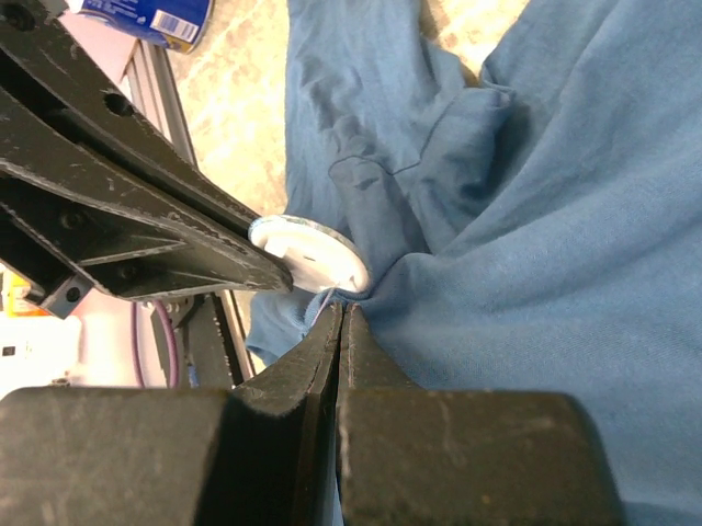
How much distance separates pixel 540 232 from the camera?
0.165m

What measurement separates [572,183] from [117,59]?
2.089ft

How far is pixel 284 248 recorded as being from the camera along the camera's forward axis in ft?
0.471

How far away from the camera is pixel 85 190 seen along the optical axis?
13.2 centimetres

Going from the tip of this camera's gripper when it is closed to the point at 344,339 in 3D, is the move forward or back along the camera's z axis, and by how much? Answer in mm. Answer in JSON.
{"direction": "back", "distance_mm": 40}

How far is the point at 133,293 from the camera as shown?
0.575ft

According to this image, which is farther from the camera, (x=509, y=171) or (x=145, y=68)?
(x=145, y=68)

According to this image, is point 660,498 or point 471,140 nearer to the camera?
point 660,498

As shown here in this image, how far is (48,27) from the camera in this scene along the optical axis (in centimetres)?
13.4

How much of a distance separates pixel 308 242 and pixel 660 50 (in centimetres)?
14.2

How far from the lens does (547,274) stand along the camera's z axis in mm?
163

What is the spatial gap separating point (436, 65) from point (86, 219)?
17.6 cm

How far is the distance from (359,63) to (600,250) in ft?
0.582

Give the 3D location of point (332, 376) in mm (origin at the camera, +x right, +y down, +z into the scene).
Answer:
(-5, 23, 88)

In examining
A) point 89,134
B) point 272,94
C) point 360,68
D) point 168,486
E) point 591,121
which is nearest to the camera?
point 168,486

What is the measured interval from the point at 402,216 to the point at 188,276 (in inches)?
3.96

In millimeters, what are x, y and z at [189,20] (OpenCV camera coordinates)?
(-166, -235, 416)

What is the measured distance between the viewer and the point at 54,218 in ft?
0.497

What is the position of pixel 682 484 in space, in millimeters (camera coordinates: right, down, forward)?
(111, 77, 147)

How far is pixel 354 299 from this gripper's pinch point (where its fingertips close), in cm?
1.1

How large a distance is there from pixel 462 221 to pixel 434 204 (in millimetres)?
15

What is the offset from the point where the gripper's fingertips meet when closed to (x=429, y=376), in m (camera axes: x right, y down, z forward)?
(0.034, 0.030, 0.031)

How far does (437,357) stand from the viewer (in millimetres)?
181

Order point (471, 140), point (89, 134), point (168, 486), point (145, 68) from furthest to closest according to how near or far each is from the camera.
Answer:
point (145, 68), point (471, 140), point (89, 134), point (168, 486)

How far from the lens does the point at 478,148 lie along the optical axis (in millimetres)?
190

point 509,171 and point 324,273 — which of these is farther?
point 509,171

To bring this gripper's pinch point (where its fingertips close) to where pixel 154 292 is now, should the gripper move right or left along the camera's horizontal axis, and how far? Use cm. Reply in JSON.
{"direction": "left", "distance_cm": 7.7}
